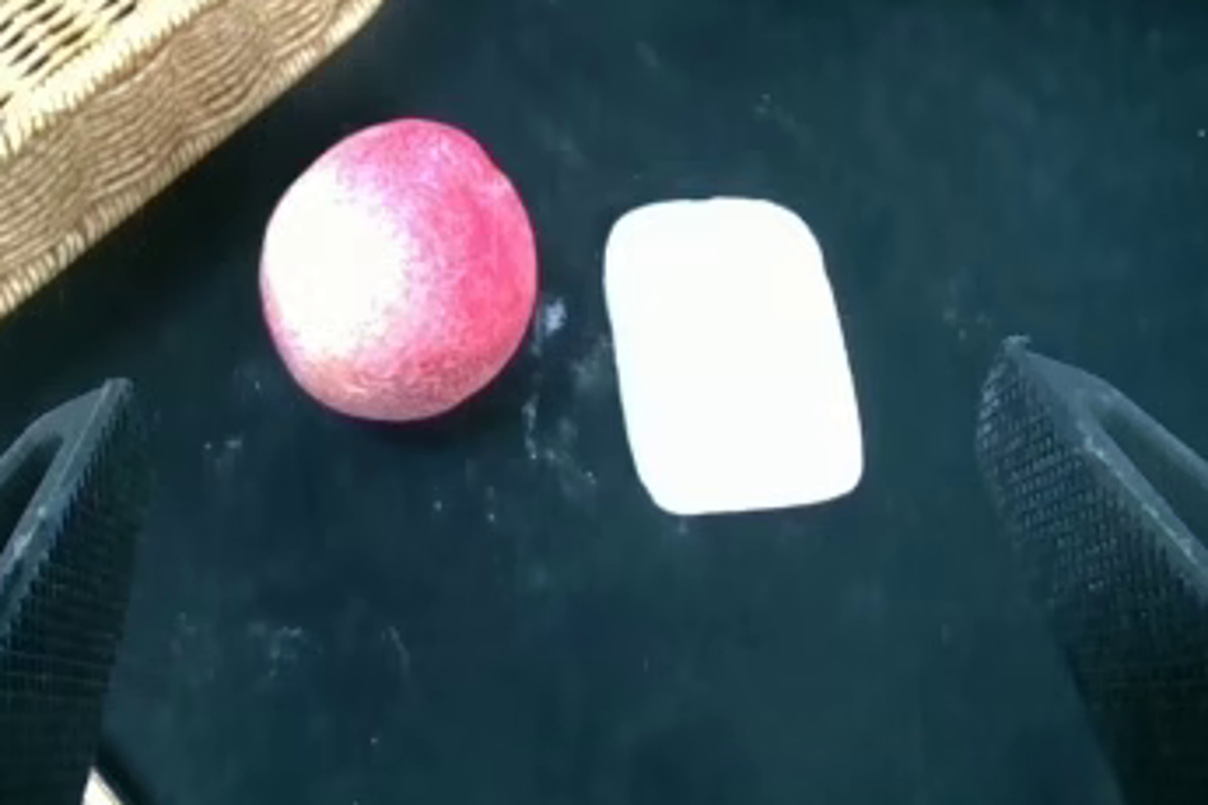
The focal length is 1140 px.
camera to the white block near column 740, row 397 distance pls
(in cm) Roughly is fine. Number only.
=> 30
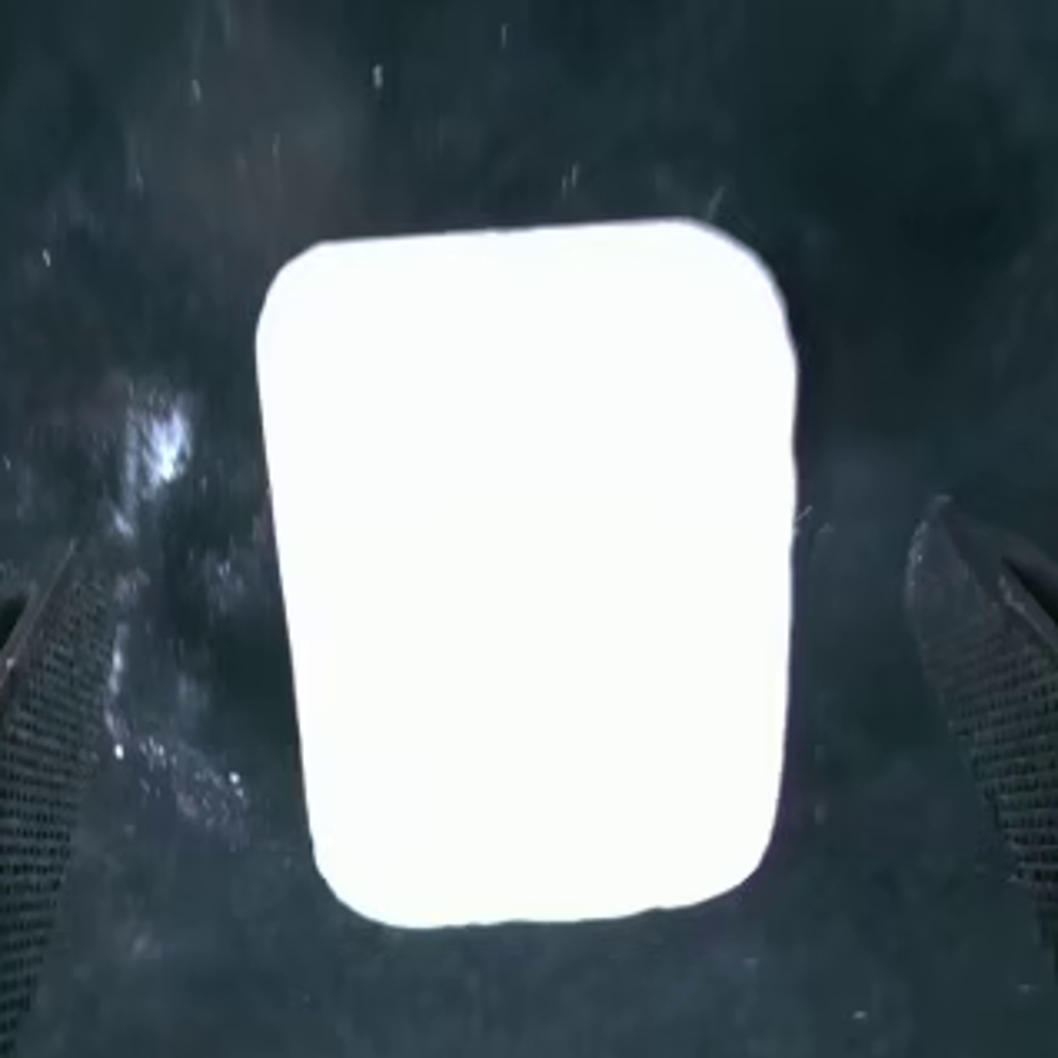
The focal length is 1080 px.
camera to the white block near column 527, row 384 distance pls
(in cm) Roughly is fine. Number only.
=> 11
